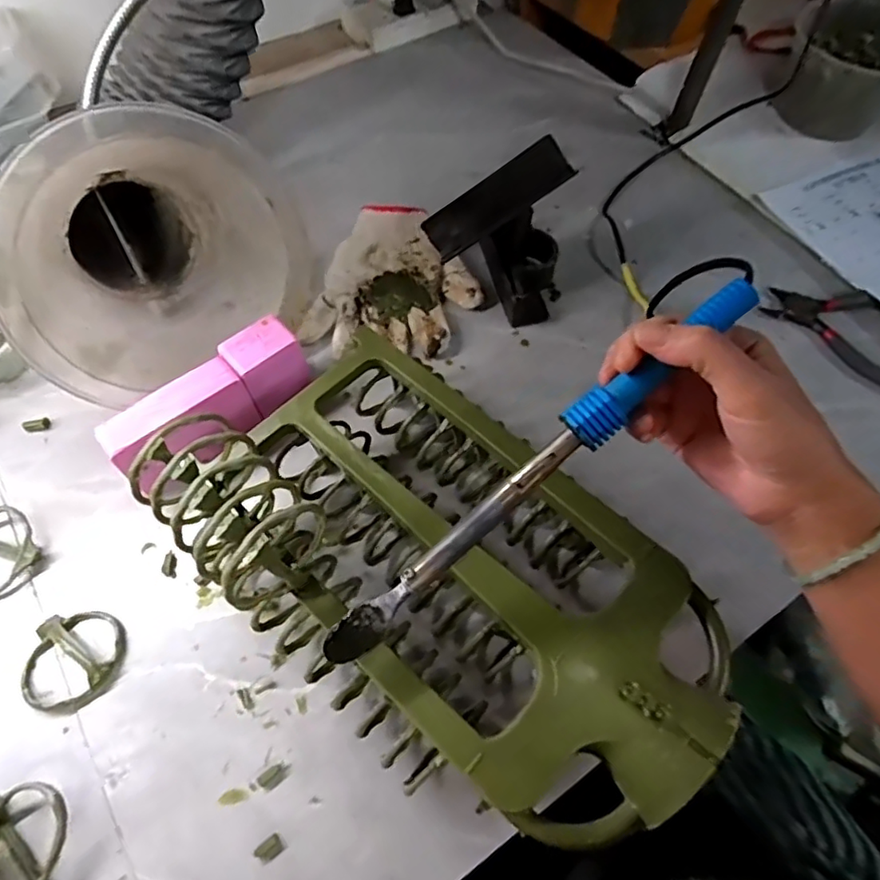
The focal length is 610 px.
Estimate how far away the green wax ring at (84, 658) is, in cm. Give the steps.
Edges: (25, 665), (123, 665)
Real size across the line of sight ≈ 6.8 cm
Size in the image = 123 − 25 = 98 px
Distance from the camera = focal length × real size / size in the image = 610 × 6.8 / 98 = 42.3 cm
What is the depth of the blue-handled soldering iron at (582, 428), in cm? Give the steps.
Edges: (325, 655), (750, 282)
Real size across the line of sight ≈ 29.6 cm
Size in the image = √((750 − 325)² + (655 − 282)²) = 565 px
Distance from the camera = focal length × real size / size in the image = 610 × 29.6 / 565 = 32.0 cm
